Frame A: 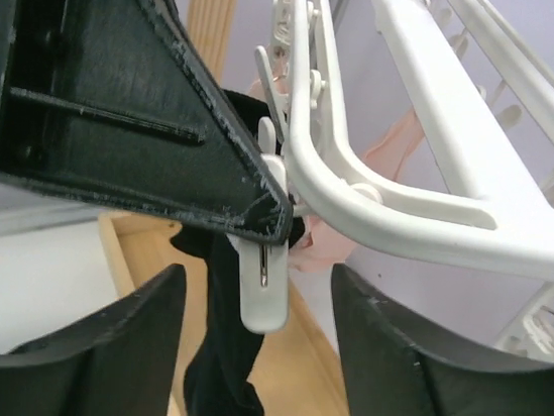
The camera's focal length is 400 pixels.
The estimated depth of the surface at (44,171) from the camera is 10.3 cm.
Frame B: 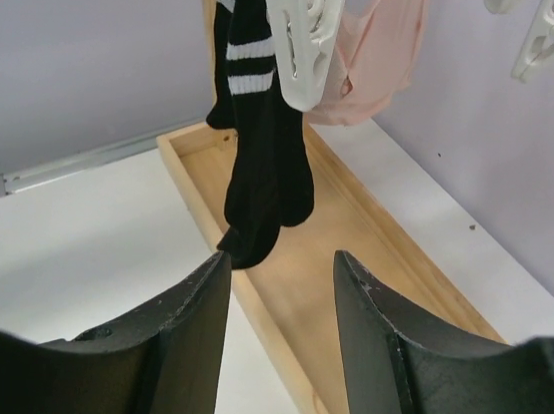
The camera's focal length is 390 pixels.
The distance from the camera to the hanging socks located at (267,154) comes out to 22.7 cm.
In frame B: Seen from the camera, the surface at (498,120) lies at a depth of 52.4 cm.
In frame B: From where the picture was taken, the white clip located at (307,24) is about 13.1 cm away.
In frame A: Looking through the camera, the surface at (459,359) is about 6.6 cm away.
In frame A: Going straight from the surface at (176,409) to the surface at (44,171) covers 40.2 cm.
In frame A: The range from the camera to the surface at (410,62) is 18.3 cm.
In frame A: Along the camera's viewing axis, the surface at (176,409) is 42.7 cm out.
